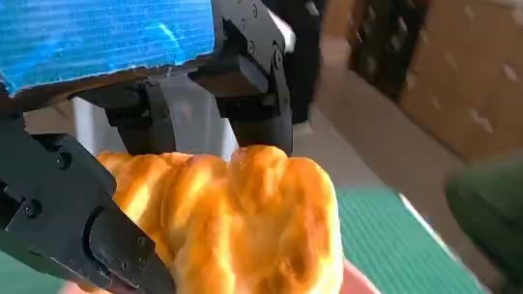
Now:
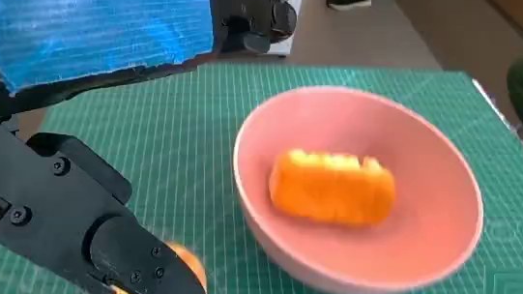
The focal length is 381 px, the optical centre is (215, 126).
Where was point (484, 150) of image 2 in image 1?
[426, 287]
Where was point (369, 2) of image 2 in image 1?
[310, 128]
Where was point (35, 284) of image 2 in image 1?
out of view
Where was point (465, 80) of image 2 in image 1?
[392, 199]
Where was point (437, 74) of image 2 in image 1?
[361, 194]
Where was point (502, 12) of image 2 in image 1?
[428, 131]
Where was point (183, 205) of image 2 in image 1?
out of view
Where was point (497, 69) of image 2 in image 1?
[436, 184]
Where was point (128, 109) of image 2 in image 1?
out of view
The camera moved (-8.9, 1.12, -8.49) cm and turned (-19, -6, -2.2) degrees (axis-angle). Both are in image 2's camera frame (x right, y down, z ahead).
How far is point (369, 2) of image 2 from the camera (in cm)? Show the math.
Same point in image 1: (310, 128)
Lens distortion: small
Without the rotation = (310, 128) rotated by (19, 6, 2.2) degrees = (363, 0)
Parallax in x = 363 − 369 = -6 px, too small to triangulate
Depth ≈ 214.3 cm
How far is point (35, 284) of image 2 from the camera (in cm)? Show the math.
Same point in image 1: out of view, so can't triangulate
Depth ≈ 31.5 cm
